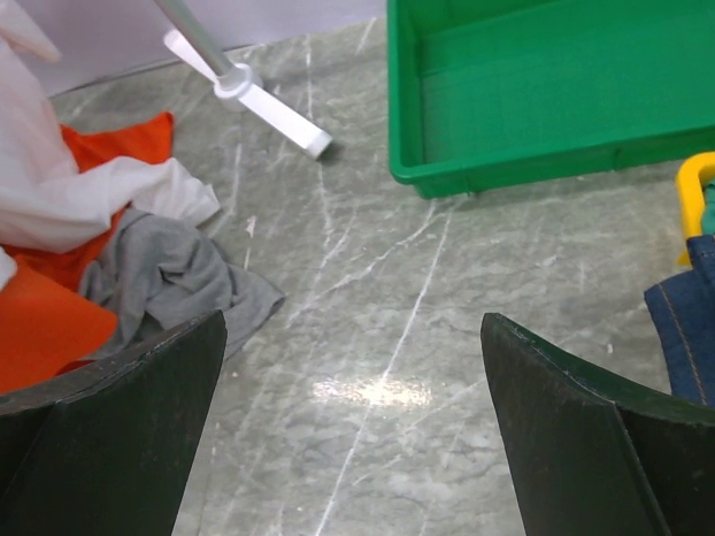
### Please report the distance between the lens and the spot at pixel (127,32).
That's 0.669m.

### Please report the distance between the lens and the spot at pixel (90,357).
That's 0.427m.

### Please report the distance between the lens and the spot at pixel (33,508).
That's 0.069m.

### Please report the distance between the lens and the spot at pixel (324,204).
That's 0.481m.

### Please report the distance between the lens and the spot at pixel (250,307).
That's 0.453m.

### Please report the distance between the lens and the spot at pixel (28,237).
That's 0.453m.

